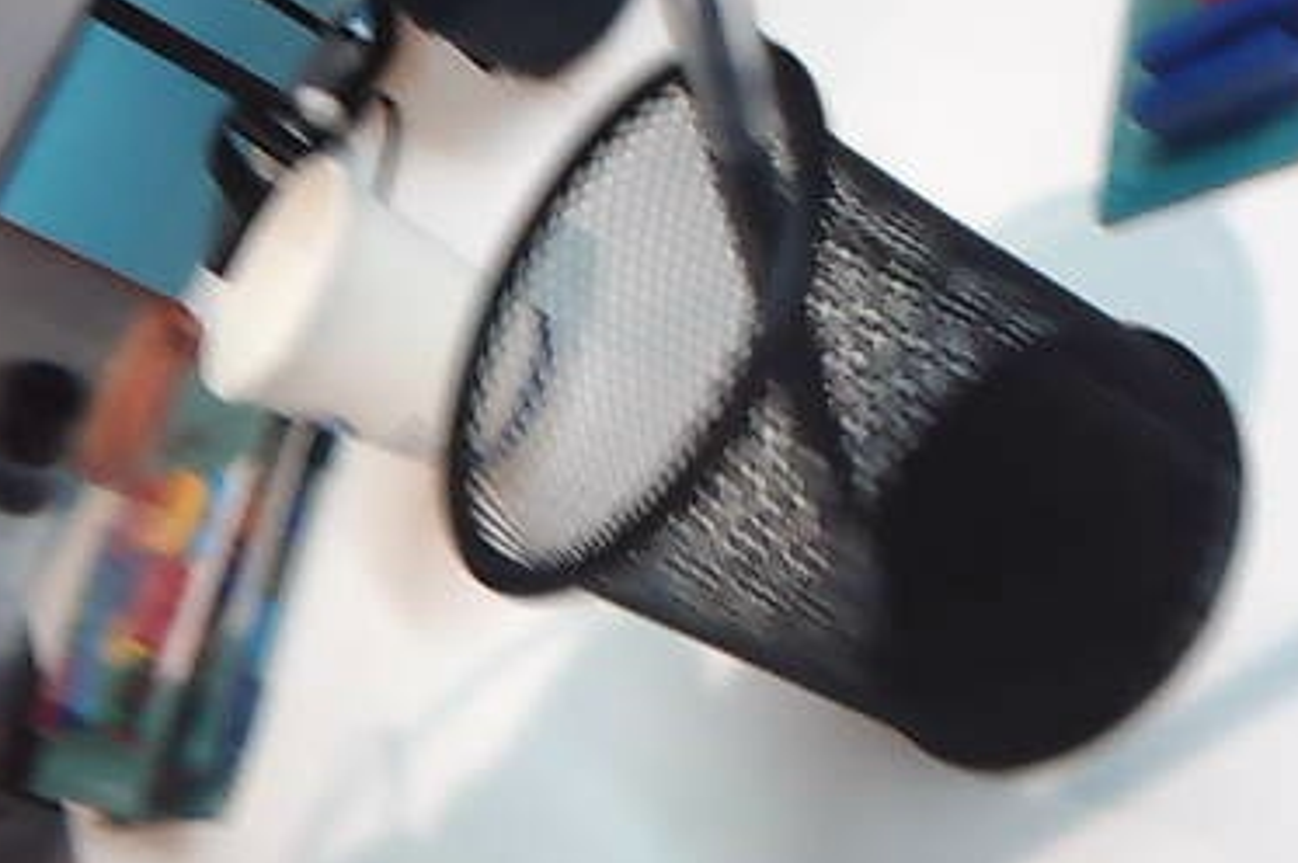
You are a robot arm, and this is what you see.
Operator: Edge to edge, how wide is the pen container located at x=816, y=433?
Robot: 3.0 inches
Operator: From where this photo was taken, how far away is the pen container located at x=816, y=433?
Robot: 8.4 inches
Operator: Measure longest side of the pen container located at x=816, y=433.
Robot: 4.9 inches
